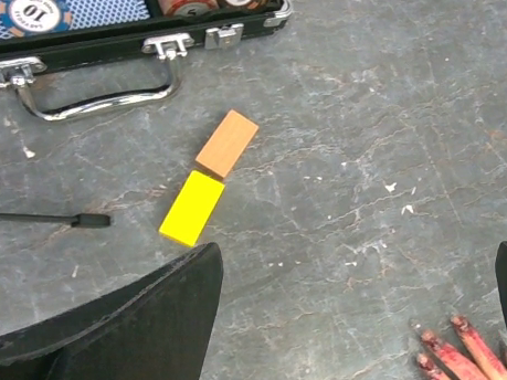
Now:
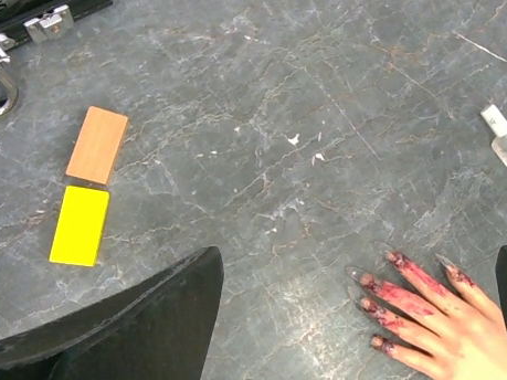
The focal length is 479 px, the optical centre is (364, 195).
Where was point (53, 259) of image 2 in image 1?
[162, 230]
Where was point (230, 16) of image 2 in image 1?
[361, 68]
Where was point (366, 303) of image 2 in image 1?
[423, 359]
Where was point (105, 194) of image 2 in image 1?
[221, 187]
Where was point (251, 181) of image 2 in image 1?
[344, 213]
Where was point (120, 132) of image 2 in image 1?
[249, 138]
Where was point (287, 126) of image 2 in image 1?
[387, 173]
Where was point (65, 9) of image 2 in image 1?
[240, 27]
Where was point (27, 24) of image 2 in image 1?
[208, 31]
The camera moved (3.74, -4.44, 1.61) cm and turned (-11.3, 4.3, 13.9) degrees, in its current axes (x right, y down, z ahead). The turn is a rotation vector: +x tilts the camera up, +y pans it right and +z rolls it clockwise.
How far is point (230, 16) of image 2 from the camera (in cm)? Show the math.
Match in image 1: (361, 68)
Lens distortion: small
Corrected for the turn = (361, 68) rotated by (11.3, -4.3, -13.9) degrees = (279, -31)
Shift in x = 279 − 230 = 49 px
Pixels from centre = 279 − 364 = -85 px
Depth = (focal length × move right − pixels from centre × move ahead) / shift = (479 × 3.74 − (-85) × 1.61) / 49 = (1791.46 − (-136.85)) / 49 = 1928.31 / 49 = 39.4 cm
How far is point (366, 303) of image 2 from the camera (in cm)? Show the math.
Match in image 1: (423, 359)
Lens distortion: small
Corrected for the turn = (423, 359) rotated by (11.3, -4.3, -13.9) degrees = (410, 245)
Shift in y = 245 − 303 = -58 px
Pixels from centre = 245 − 195 = 50 px
Depth = (focal length × move down − pixels from centre × move ahead) / shift = (479 × (-4.44) − 50 × 1.61) / (-58) = (-2126.76 − 80.5) / (-58) = -2207.26 / (-58) = 38.1 cm
